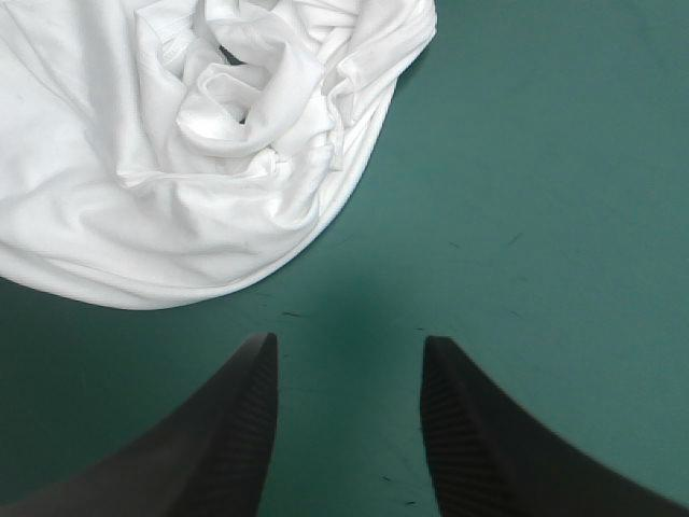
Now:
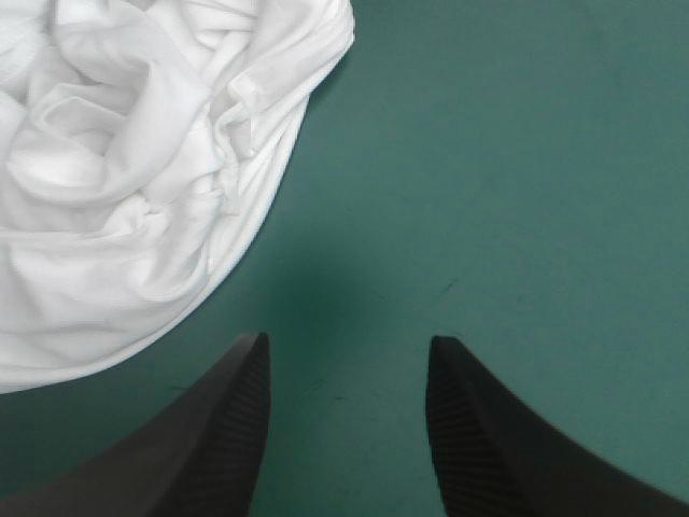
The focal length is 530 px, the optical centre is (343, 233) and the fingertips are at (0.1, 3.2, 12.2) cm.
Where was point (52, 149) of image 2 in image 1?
[207, 111]
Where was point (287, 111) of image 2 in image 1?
[380, 90]
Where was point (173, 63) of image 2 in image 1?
[299, 46]
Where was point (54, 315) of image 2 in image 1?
[207, 236]
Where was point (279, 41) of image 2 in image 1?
[377, 32]
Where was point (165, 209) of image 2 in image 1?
[290, 160]
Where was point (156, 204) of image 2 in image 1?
[283, 155]
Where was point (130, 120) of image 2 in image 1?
[269, 87]
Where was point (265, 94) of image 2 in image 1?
[365, 74]
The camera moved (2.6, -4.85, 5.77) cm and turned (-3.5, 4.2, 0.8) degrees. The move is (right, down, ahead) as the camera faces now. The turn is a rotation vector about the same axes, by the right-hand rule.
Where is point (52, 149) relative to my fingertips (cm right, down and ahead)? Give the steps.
In image 1: (207, 111)
Lens distortion: small
Without the rotation = (207, 111) rotated by (3.5, -4.2, -0.8) degrees = (160, 75)
Disparity in x = 160 - 52 = 108 px
Pixels from centre = 160 - 343 = -183 px
Depth = (focal length * move right - pixels from centre * move ahead) / disparity = (530 * 2.6 - (-183) * 5.77) / 108 = (1378 - (-1055.91)) / 108 = 2433.91 / 108 = 22.5 cm
Right of the camera = (x - centre x) * depth / focal length = (52 - 343) * 22.5 / 530 = -12.4 cm
Down from the camera = (y - centre y) * depth / focal length = (149 - 233) * 22.5 / 530 = -3.6 cm
From the fingertips = (right, down, depth) - fingertips = (-12.4, -3.6, 22.5) - (0.1, 3.2, 12.2) = (-12.5, -6.8, 10.3) cm
Is that point where the fingertips would close? no
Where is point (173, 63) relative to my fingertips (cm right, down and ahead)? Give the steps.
In image 1: (299, 46)
Lens distortion: small
Without the rotation = (299, 46) rotated by (3.5, -4.2, -0.8) degrees = (255, 8)
Disparity in x = 255 - 173 = 82 px
Pixels from centre = 255 - 343 = -88 px
Depth = (focal length * move right - pixels from centre * move ahead) / disparity = (530 * 2.6 - (-88) * 5.77) / 82 = (1378 - (-507.76)) / 82 = 1885.76 / 82 = 23.0 cm
Right of the camera = (x - centre x) * depth / focal length = (173 - 343) * 23.0 / 530 = -7.4 cm
Down from the camera = (y - centre y) * depth / focal length = (63 - 233) * 23.0 / 530 = -7.4 cm
From the fingertips = (right, down, depth) - fingertips = (-7.4, -7.4, 23.0) - (0.1, 3.2, 12.2) = (-7.5, -10.6, 10.8) cm
Is that point where the fingertips would close? no
